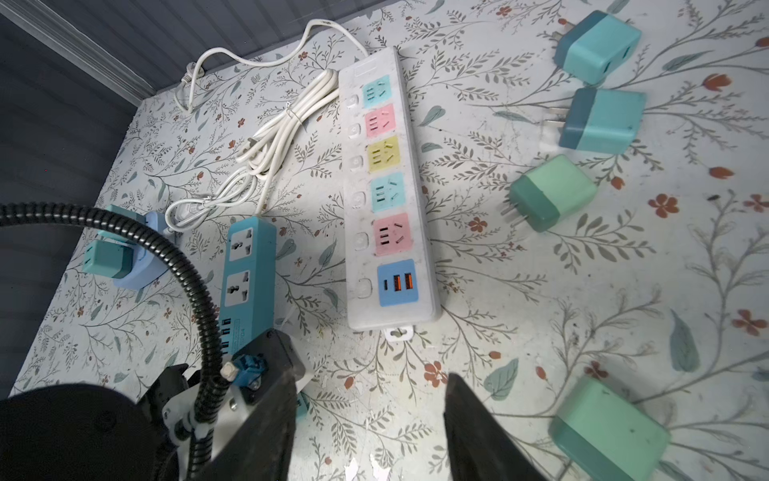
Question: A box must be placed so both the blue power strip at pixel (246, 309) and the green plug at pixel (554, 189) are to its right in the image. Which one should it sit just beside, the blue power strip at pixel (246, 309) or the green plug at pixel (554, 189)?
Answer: the blue power strip

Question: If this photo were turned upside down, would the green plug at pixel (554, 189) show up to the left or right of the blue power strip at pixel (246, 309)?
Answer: left

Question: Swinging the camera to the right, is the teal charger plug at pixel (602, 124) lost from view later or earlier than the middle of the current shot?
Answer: later

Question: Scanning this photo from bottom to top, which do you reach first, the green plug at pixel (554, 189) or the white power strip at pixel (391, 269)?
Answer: the white power strip

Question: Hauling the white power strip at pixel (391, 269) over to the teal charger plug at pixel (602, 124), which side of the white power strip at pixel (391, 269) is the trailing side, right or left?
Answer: left

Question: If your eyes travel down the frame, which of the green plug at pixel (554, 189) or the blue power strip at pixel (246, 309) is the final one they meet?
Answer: the blue power strip

